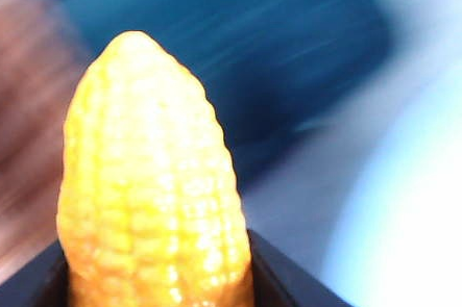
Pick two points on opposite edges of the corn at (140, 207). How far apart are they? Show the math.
Real span ≈ 4.2 cm
Opposite edges: (57, 213), (240, 202)
Span in the image = √((240 - 57)² + (213 - 202)²) = 183 px
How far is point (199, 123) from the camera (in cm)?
10.8
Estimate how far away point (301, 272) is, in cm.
9.7
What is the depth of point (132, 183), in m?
0.098
